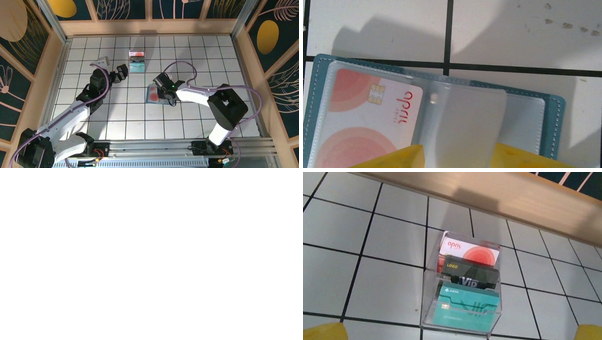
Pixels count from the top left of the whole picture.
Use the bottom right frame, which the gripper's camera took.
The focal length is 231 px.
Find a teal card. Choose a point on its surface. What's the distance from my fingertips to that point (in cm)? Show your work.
Where the fingertips would meet: pixel (460, 335), depth ≈ 9.4 cm
Teal card: pixel (467, 305), depth ≈ 31.1 cm
Ahead = object depth - fingertip depth = 31.1 - 9.4 = 21.7 cm
Right of the fingertips ≈ 1.2 cm
Down from the fingertips ≈ 3.9 cm
Straight-line distance = √(ahead² + right² + down²) = √(21.7² + 1.2² + 3.9²) = 22.1 cm
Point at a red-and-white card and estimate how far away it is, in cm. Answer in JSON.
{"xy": [472, 253], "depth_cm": 34.0}
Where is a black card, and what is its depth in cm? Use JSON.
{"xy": [470, 273], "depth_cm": 33.2}
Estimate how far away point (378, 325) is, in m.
0.289
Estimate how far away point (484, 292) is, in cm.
32.3
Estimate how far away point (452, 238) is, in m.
0.330
